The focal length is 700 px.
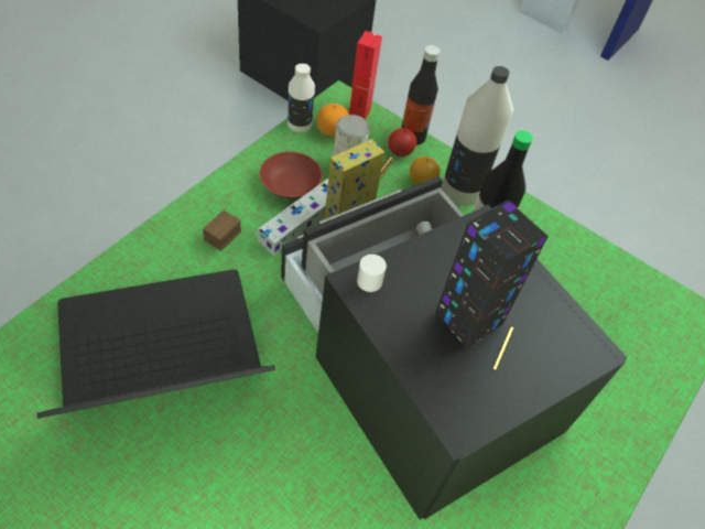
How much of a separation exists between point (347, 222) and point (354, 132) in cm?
33.0

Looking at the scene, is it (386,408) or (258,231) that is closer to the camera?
(386,408)

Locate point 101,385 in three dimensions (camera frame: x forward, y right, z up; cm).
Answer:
(113.8, -40.8, -19.6)

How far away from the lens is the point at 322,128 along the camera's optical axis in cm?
152.3

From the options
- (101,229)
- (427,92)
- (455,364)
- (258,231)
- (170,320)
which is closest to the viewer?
(455,364)

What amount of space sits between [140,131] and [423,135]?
1.505 metres

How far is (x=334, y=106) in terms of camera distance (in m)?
1.509

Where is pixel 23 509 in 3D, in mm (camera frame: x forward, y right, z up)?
(1023, -483, -360)

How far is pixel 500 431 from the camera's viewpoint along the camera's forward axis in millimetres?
910

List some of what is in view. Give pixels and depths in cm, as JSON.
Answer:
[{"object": "block", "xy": [221, 230], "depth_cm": 132.4}, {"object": "cylinder", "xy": [371, 272], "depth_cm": 99.1}, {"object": "box", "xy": [354, 177], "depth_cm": 128.0}]

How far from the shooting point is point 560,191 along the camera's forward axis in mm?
2714

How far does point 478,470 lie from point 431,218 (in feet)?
1.483

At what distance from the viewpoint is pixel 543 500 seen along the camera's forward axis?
1113 mm

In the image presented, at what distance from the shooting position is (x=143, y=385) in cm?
114.6

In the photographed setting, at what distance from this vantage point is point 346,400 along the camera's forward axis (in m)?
1.164

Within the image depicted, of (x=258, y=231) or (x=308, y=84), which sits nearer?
(x=258, y=231)

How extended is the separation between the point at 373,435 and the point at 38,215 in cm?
175.3

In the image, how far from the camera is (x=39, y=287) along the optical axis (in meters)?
2.222
